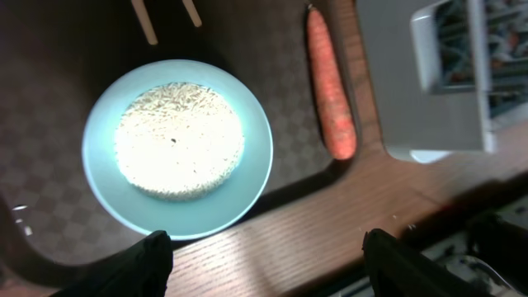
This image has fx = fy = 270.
In the eye-in-hand camera, how far vertically is the dark brown serving tray located at 248,40 from the gripper's approach line, in inches?
=> Up 2.2 inches
does the gripper need to shift left to line up with the dark brown serving tray located at 248,40
True or false?
=> True
Estimate how much forward motion is left before the fingertips draw level with the dark brown serving tray located at 248,40. In inches, please.
=> ~6.7 inches
